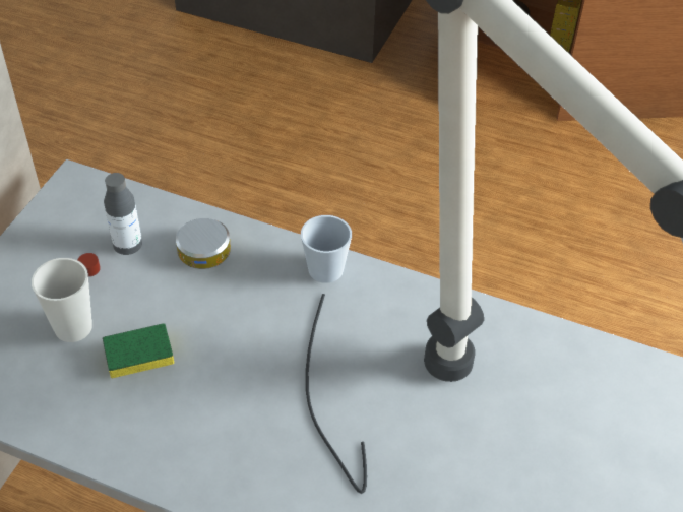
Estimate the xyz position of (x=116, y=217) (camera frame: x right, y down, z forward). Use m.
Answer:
(-0.345, -0.058, 1.589)

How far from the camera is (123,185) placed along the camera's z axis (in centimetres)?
156.0

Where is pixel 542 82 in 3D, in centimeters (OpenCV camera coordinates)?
(20.4, -17.6, 106.4)

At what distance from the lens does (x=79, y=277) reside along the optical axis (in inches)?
59.48

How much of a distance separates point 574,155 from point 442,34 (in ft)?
5.781

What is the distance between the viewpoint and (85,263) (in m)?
1.612

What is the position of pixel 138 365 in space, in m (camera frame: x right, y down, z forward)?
(-0.291, 0.157, 1.490)

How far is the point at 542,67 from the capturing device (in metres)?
1.055

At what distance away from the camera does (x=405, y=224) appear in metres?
2.634

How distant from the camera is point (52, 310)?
4.812ft

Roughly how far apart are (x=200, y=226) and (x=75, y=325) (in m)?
0.264

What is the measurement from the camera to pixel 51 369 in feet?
4.933

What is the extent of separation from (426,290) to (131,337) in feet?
1.491

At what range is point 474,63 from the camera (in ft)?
3.787

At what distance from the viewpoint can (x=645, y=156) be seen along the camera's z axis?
1028 millimetres

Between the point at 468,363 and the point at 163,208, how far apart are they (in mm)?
579

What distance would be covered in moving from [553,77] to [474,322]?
470 mm
